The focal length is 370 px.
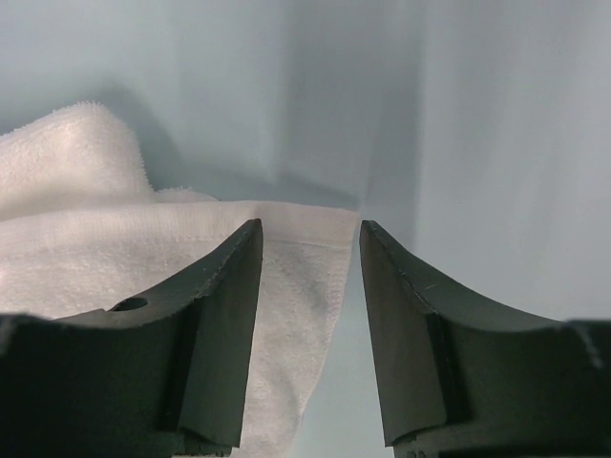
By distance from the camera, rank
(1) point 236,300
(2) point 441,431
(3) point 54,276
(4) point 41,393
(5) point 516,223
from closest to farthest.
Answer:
(4) point 41,393 → (2) point 441,431 → (1) point 236,300 → (5) point 516,223 → (3) point 54,276

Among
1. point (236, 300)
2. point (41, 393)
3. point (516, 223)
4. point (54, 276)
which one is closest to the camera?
point (41, 393)

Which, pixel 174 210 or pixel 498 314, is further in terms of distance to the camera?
pixel 174 210

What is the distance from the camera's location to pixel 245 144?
14.5 centimetres

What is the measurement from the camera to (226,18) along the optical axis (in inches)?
5.31

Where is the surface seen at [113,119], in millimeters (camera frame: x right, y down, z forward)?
(-80, -46, 151)

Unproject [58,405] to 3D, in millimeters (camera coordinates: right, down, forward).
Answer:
(-28, 19, 40)

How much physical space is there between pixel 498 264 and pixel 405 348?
0.242ft

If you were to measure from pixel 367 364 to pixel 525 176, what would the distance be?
100mm

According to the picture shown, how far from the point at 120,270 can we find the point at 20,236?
0.05 meters

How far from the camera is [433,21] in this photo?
0.12 meters

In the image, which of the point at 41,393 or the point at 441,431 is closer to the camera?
the point at 41,393

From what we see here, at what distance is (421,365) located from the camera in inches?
2.94

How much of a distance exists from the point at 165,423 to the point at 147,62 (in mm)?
131

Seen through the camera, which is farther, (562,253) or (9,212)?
(9,212)

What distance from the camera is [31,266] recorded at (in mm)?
167

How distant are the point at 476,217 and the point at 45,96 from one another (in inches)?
7.07

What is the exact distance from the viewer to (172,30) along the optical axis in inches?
5.46

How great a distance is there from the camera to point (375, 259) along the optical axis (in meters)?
0.12

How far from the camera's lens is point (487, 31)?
0.12 meters

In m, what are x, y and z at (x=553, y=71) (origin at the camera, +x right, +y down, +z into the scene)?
(0.080, -0.052, 0.121)

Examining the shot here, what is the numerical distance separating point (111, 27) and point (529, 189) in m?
0.17

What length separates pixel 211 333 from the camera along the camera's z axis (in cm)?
8.5
